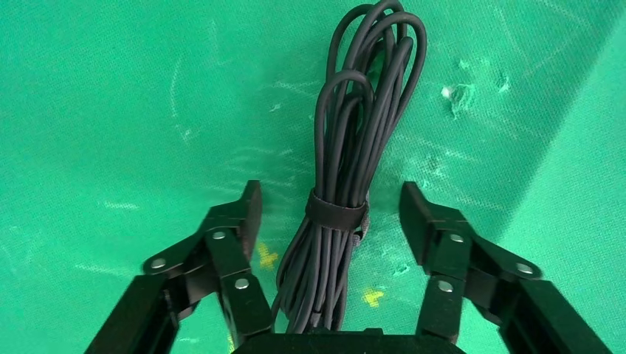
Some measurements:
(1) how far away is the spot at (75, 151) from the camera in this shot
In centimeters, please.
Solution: Maybe 16.2 cm.
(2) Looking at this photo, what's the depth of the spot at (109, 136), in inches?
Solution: That's 6.3 in.
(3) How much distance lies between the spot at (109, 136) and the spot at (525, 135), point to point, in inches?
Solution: It comes to 7.9 in.
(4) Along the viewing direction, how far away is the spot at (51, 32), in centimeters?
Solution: Somewhere near 14.9 cm.
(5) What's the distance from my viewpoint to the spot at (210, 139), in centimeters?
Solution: Roughly 15.6 cm from the viewpoint.
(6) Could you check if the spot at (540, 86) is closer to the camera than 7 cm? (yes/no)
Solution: no
